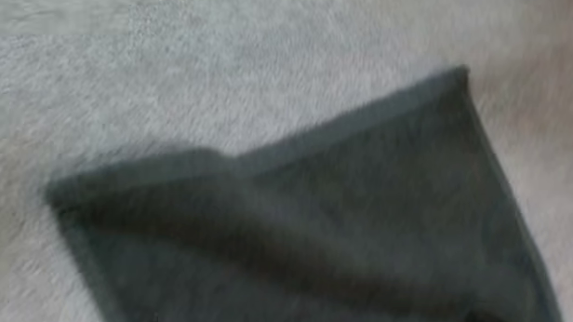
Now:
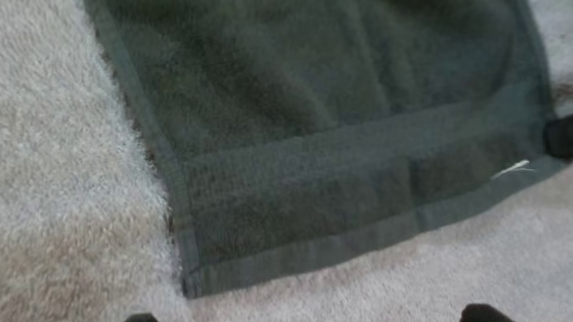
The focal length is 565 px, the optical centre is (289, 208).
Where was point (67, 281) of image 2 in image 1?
out of view
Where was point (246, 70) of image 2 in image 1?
out of view
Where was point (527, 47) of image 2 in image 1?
[541, 308]
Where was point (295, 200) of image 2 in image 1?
out of view
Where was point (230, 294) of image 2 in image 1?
out of view
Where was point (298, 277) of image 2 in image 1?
out of view
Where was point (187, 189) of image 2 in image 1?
out of view
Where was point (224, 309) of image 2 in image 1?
out of view
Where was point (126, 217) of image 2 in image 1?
out of view
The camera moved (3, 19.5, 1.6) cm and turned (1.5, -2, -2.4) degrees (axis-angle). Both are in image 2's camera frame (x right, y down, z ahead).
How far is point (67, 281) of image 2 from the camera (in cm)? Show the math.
Match in image 1: out of view, so can't triangulate
Estimated depth ≈ 23.2 cm
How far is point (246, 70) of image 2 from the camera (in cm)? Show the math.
Match in image 1: out of view, so can't triangulate
Estimated depth ≈ 27.9 cm
